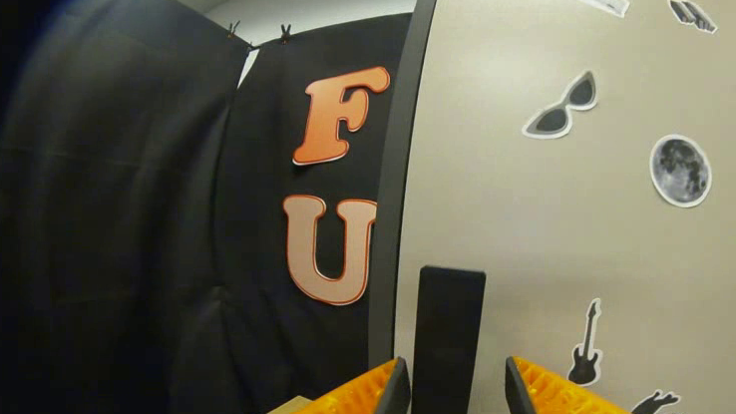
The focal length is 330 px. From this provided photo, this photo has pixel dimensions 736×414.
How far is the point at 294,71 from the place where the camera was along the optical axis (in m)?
0.90

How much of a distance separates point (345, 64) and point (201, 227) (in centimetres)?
64.8

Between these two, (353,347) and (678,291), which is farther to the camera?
(353,347)

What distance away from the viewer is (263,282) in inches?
32.37

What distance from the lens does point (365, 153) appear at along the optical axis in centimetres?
75.0

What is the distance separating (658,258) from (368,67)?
0.84 meters

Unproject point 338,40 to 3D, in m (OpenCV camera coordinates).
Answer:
(-0.124, -0.567, 0.867)

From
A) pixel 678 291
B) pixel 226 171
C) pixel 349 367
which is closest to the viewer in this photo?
pixel 678 291

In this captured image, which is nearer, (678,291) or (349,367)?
(678,291)

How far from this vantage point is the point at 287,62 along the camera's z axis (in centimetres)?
92.2

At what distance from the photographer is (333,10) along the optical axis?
0.95 metres

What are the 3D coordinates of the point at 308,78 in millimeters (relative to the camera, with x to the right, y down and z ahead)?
(-192, -419, 873)

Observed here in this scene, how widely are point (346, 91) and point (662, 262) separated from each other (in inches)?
32.14

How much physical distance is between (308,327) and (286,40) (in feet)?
3.27

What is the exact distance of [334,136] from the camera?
0.80 m

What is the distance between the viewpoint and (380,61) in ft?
2.59

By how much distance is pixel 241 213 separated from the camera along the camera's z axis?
876 millimetres
